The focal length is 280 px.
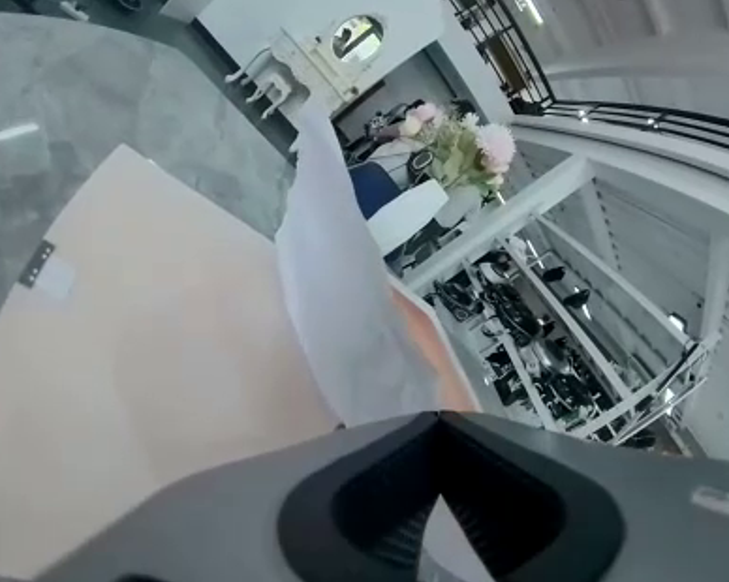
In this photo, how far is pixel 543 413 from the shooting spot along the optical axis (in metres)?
1.258

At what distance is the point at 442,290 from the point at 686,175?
7.574 feet

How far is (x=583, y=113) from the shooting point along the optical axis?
2.933 metres

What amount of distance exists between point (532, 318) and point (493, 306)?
333mm

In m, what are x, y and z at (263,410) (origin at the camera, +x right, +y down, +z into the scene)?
(-0.081, 0.093, 0.218)

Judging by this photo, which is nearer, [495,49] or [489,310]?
[489,310]

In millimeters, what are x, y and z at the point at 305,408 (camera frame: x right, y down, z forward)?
(-55, 104, 250)

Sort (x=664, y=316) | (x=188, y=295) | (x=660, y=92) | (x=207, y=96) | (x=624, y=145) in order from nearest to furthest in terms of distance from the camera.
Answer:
(x=188, y=295), (x=207, y=96), (x=664, y=316), (x=624, y=145), (x=660, y=92)

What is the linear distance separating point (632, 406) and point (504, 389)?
2465mm

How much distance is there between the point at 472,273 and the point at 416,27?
8.890ft

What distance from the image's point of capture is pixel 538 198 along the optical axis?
92.28 inches

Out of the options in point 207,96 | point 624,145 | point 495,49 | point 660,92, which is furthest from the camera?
point 495,49

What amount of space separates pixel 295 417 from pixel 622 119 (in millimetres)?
4575

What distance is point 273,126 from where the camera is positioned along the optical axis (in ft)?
8.749

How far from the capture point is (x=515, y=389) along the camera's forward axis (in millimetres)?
3167

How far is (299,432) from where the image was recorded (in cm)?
22.9

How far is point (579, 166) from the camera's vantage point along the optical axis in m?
2.139

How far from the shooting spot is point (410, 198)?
459 mm

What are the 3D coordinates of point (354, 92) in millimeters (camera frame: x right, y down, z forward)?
(-191, -2077, 2658)

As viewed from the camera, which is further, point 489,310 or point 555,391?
point 489,310

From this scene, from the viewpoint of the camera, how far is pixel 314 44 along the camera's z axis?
7.688 ft

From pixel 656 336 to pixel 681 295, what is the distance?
6.367 feet

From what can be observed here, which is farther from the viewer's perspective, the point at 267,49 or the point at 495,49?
the point at 495,49
